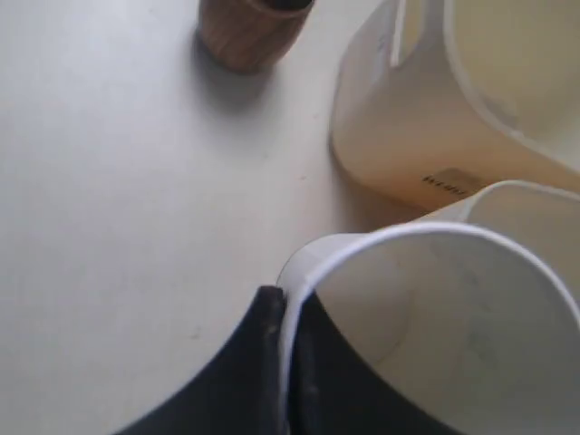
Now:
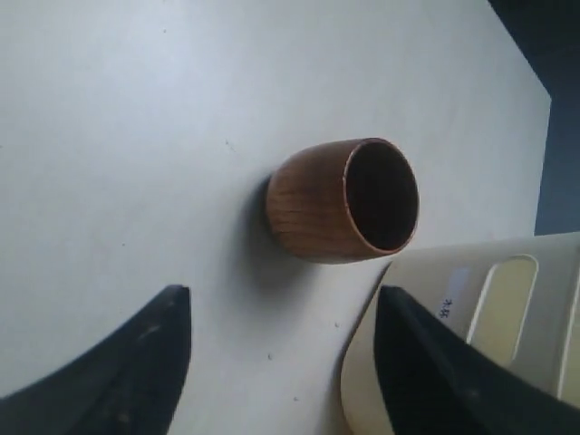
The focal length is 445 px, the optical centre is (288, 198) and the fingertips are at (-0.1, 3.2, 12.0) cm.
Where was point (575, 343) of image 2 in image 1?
out of view
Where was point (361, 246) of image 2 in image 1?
[270, 19]
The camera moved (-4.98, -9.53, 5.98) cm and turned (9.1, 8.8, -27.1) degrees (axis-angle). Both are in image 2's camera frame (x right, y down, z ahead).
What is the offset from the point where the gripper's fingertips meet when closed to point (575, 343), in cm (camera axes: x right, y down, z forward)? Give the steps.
Same point in image 1: out of view, so can't triangulate
Depth ≈ 20.6 cm
Right of the camera ≈ 13.1 cm
Down from the camera ≈ 6.6 cm
From the fingertips = (right, down, depth) - fingertips = (13.1, 6.6, 20.6) - (-0.1, 3.2, 12.0) = (13.2, 3.4, 8.6) cm
Is that point where the fingertips would close? no
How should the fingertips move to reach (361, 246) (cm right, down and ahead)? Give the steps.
Same point in image 1: (270, 19)
Lens distortion: small
With the camera's turn undone = (270, 19) rotated by (-9.1, -8.8, 27.1) degrees = (270, 89)
Shift in y = 89 - 246 = -157 px
Pixels from centre = 89 - 198 = -109 px
Depth = (focal length · move down - pixels from centre · move ahead) / shift = (445 · (-9.53) - (-109) · 5.98) / (-157) = (-4240.85 - (-651.82)) / (-157) = -3589.03 / (-157) = 22.9 cm
Right of the camera = (x - centre x) · depth / focal length = (361 - 288) · 22.9 / 445 = 3.8 cm
Down from the camera = (y - centre y) · depth / focal length = (246 - 198) · 22.9 / 445 = 2.5 cm
From the fingertips = (right, down, depth) - fingertips = (3.8, 2.5, 22.9) - (-0.1, 3.2, 12.0) = (3.9, -0.7, 10.9) cm
Is that point where the fingertips would close? no
